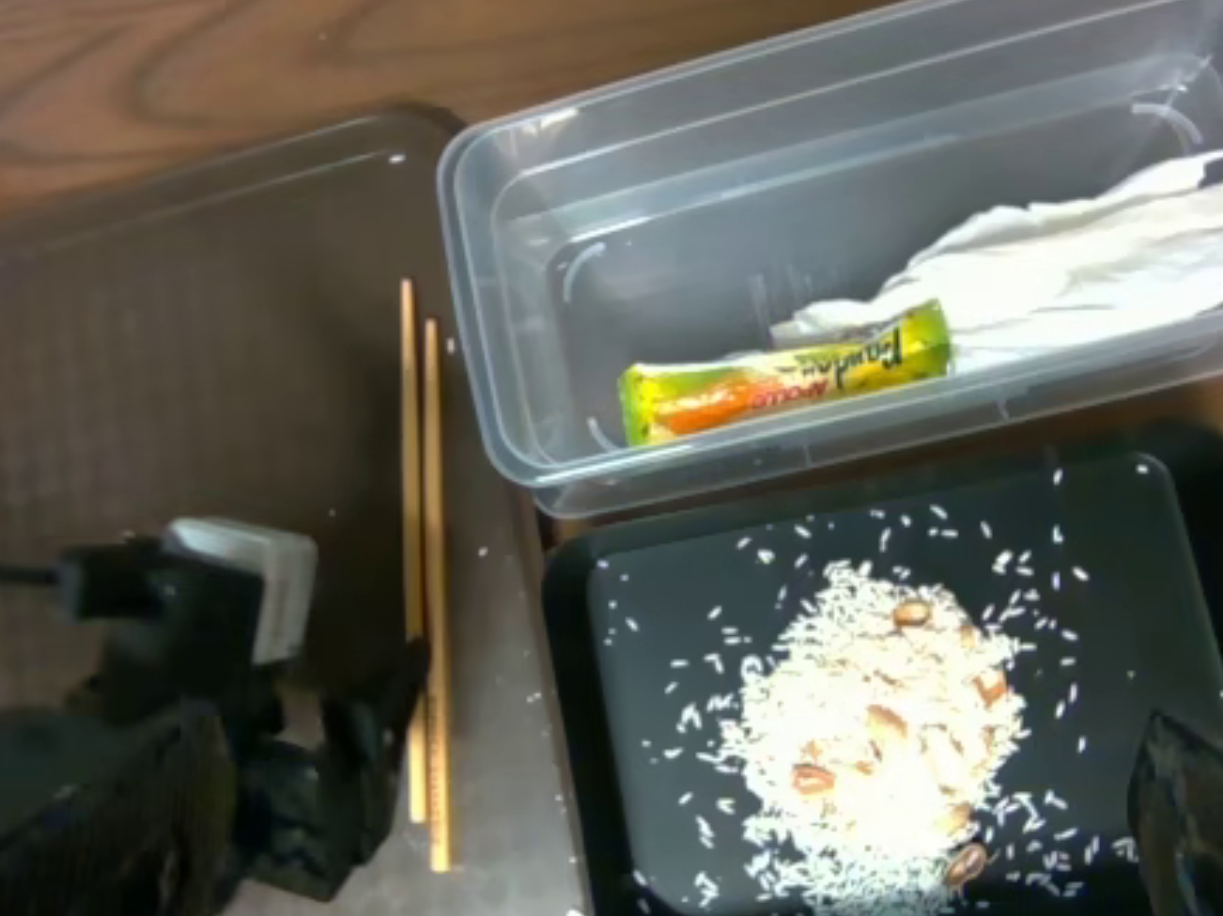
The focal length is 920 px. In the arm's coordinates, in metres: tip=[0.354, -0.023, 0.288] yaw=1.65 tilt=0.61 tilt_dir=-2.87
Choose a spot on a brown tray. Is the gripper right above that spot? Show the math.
Brown tray: pixel (153, 331)
Going straight down, the gripper lands at: (765, 652)
Offset right in the picture ≈ -0.292 m
Offset up in the picture ≈ 0.150 m
Picture right, in the arm's axes = (cos(yaw), sin(yaw)) = (cos(1.65), sin(1.65)) = (-0.079, 0.997)
Picture up, in the arm's axes = (-sin(yaw), cos(yaw)) = (-0.997, -0.079)
Move = offset right * picture right + offset up * picture up = -0.292 * (-0.079, 0.997) + 0.150 * (-0.997, -0.079) = (-0.126, -0.303) m
Goal = tip + move = (0.354, -0.023) + (-0.126, -0.303) = (0.228, -0.326) m
Length of the move = sqrt((-0.126)^2 + (-0.303)^2) = 0.328 m
Lined up (within 0.02 m)? 0.328 >= 0.02, so no
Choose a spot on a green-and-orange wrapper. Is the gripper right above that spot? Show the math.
Green-and-orange wrapper: pixel (680, 398)
Going straight down, the gripper lands at: (765, 652)
Offset right in the picture ≈ -0.032 m
Offset up in the picture ≈ 0.102 m
Picture right, in the arm's axes = (cos(yaw), sin(yaw)) = (cos(1.65), sin(1.65)) = (-0.079, 0.997)
Picture up, in the arm's axes = (-sin(yaw), cos(yaw)) = (-0.997, -0.079)
Move = offset right * picture right + offset up * picture up = -0.032 * (-0.079, 0.997) + 0.102 * (-0.997, -0.079) = (-0.099, -0.040) m
Goal = tip + move = (0.354, -0.023) + (-0.099, -0.040) = (0.255, -0.063) m
Length of the move = sqrt((-0.099)^2 + (-0.040)^2) = 0.107 m
Lined up (within 0.02 m)? 0.107 >= 0.02, so no
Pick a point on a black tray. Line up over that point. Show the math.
Black tray: pixel (1179, 649)
Going straight down, the gripper lands at: (765, 652)
Offset right in the picture ≈ 0.163 m
Offset up in the picture ≈ 0.002 m
Picture right, in the arm's axes = (cos(yaw), sin(yaw)) = (cos(1.65), sin(1.65)) = (-0.079, 0.997)
Picture up, in the arm's axes = (-sin(yaw), cos(yaw)) = (-0.997, -0.079)
Move = offset right * picture right + offset up * picture up = 0.163 * (-0.079, 0.997) + 0.002 * (-0.997, -0.079) = (-0.015, 0.162) m
Goal = tip + move = (0.354, -0.023) + (-0.015, 0.162) = (0.339, 0.139) m
Length of the move = sqrt((-0.015)^2 + 0.162^2) = 0.163 m
Lined up before the move (within 0.02 m)? 0.163 >= 0.02, so no
